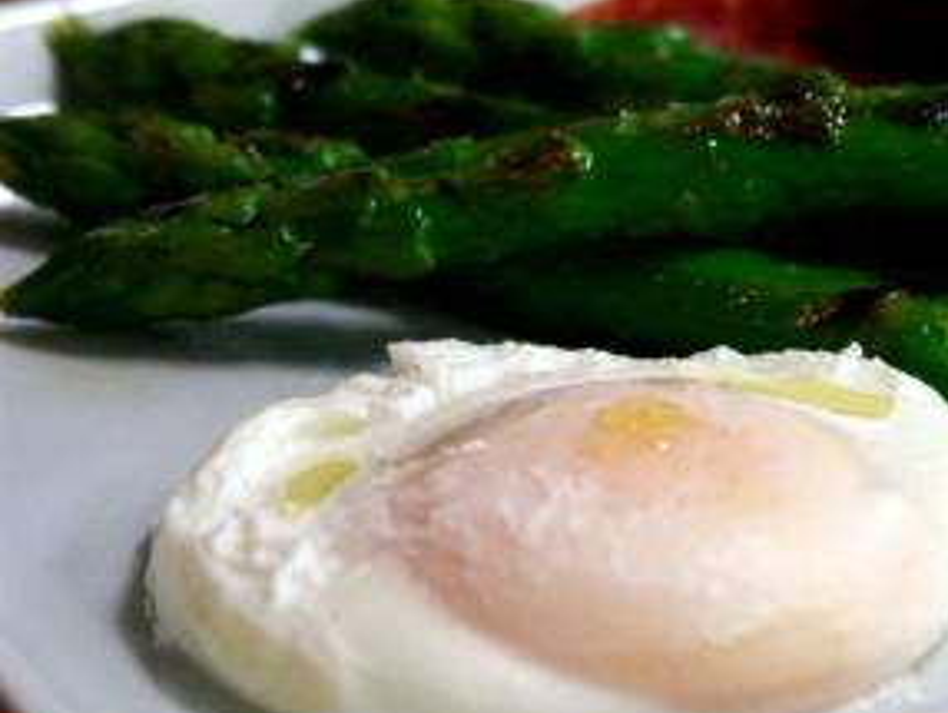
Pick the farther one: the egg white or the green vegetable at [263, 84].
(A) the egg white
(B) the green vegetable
B
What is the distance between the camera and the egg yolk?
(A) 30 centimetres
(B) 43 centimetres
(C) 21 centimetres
B
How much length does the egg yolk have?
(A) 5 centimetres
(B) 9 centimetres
A
